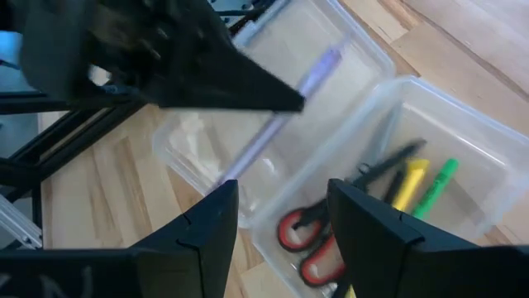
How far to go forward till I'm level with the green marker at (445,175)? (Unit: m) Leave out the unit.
0.116
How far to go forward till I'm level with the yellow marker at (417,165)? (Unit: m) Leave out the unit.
0.125
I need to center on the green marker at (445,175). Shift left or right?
right
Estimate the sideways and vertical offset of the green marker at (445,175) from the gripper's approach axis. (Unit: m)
0.150 to the right / 0.048 down
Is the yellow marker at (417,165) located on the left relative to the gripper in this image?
nope
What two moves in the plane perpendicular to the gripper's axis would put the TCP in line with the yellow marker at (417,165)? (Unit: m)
0.129 to the right / 0.043 down
